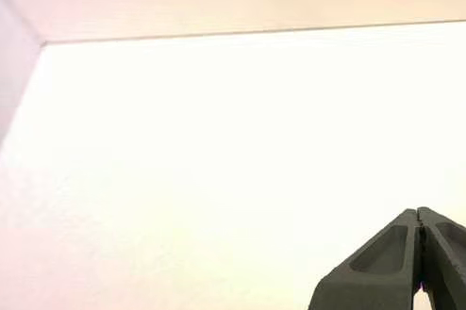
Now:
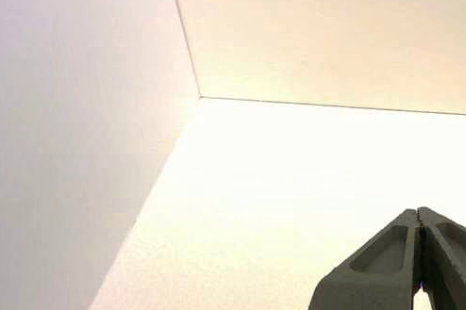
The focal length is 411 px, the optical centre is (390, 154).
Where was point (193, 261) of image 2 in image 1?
[52, 287]
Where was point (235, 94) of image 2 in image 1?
[93, 36]
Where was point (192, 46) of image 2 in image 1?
out of view
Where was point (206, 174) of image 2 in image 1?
[61, 159]
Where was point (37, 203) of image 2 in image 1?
out of view
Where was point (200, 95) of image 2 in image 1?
[44, 41]
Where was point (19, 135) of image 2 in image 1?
out of view
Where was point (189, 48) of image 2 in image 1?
out of view
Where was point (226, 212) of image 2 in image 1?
[94, 209]
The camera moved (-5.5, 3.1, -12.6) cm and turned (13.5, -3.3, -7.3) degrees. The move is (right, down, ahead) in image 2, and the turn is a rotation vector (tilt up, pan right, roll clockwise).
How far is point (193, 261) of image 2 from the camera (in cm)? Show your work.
Same point in image 1: (52, 287)
Lens distortion: too large to triangulate
Depth by eye ≈ 42.6 cm
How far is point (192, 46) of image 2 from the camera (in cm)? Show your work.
Same point in image 1: out of view, so can't triangulate
Depth by eye ≈ 55.3 cm
